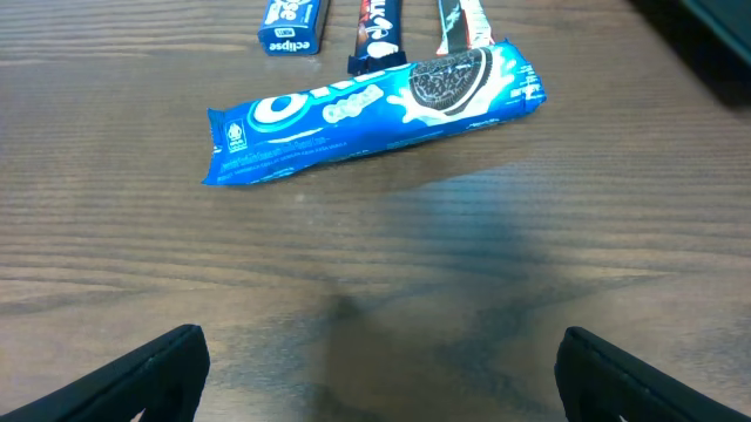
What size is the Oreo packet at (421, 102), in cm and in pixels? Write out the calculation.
Real span ≈ 17.0 cm
Opposite edges: (214, 150), (536, 76)
Span in pixels = √((536 − 214)² + (150 − 76)²) = 330 px
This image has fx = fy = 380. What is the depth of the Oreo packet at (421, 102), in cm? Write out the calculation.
Distance = focal length × real span ÷ span in pixels = 380 × 17.0 ÷ 330 = 19.6 cm
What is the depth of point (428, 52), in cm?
26.1
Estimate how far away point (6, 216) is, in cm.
22.4
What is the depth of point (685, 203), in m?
0.196
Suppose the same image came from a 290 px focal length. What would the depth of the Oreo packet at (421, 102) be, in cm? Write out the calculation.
Distance = focal length × real span ÷ span in pixels = 290 × 17.0 ÷ 330 = 14.9 cm
